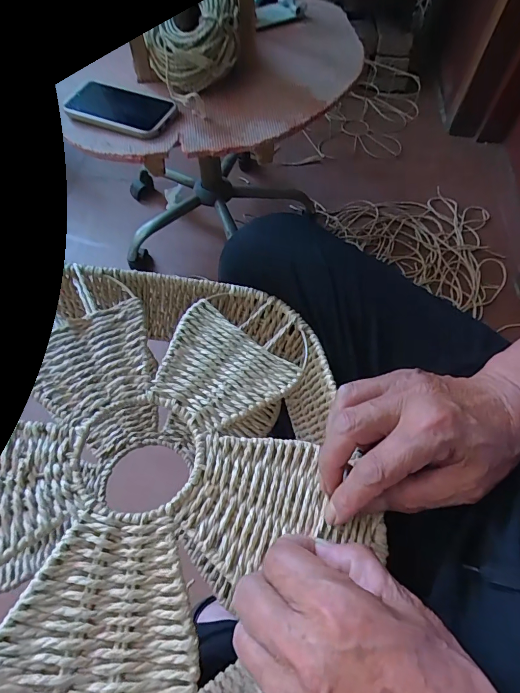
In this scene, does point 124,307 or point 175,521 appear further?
point 124,307

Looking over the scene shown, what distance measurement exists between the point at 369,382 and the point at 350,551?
4.33 inches

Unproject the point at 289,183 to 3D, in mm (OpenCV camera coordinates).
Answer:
(84, -463, 1100)

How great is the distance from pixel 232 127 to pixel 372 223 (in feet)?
1.870

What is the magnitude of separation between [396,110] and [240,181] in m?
0.495

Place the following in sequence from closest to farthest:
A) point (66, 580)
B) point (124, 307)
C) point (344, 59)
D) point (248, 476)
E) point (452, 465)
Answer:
1. point (66, 580)
2. point (452, 465)
3. point (248, 476)
4. point (124, 307)
5. point (344, 59)

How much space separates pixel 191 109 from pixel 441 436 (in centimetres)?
54.2

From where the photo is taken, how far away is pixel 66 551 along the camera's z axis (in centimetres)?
23.2

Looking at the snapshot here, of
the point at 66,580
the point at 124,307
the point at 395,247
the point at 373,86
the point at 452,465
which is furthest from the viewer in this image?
the point at 373,86

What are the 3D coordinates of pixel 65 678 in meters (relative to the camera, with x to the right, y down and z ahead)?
(-0.103, 0.175, 0.204)

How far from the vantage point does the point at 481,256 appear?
956 millimetres

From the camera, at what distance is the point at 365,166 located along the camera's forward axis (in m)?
1.179

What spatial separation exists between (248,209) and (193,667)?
0.898 meters

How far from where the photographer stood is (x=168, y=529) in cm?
25.1

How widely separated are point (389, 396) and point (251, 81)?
53.0 cm

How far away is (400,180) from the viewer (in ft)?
4.079

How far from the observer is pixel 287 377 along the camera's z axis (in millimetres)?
325

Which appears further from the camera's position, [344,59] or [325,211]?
[325,211]

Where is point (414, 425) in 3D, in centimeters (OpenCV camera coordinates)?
(9.7, 5.0, 24.3)

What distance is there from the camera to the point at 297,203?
94.4 cm

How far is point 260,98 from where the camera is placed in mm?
571

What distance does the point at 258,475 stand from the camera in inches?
11.04

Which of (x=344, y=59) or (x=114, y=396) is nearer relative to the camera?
(x=114, y=396)
